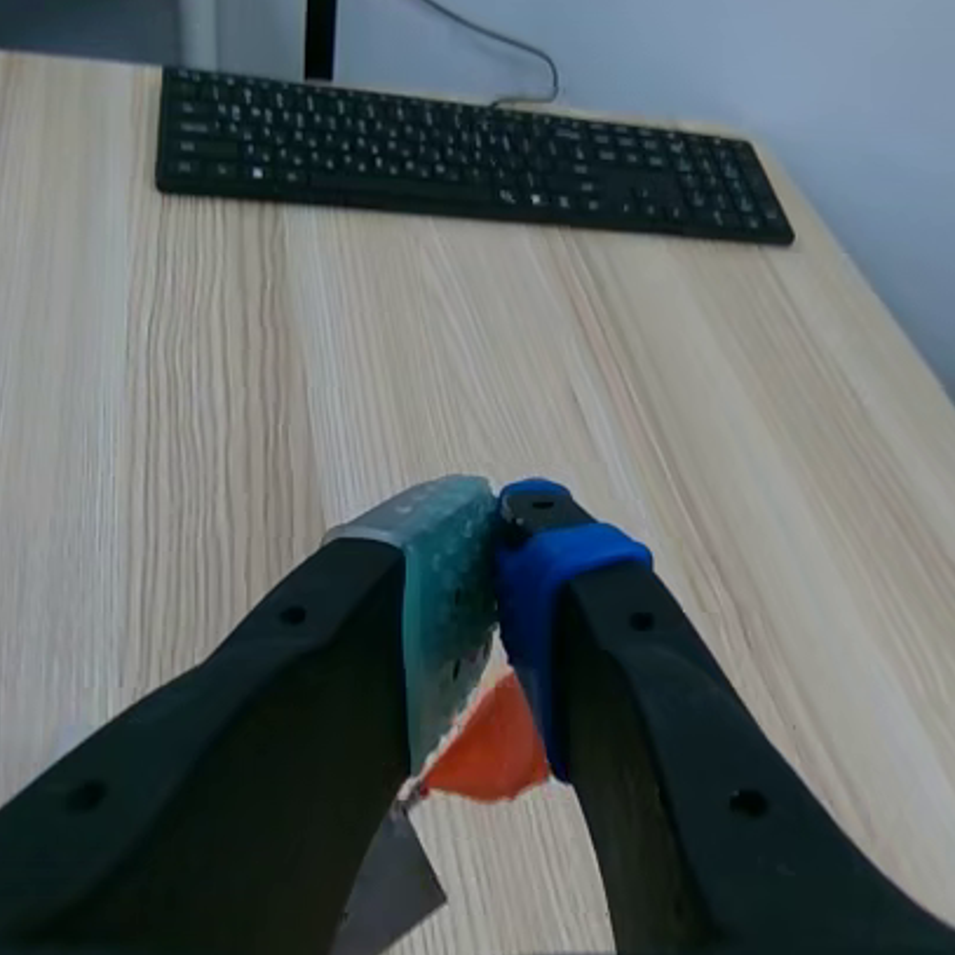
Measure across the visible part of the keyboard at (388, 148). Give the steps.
Physical size ≈ 40.5 cm
Endpoints: (160, 129), (768, 181)
Size in the image = √((768 − 160)² + (181 − 129)²) = 610 px
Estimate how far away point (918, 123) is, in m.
0.686
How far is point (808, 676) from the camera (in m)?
0.412
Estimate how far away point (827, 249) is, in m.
0.659
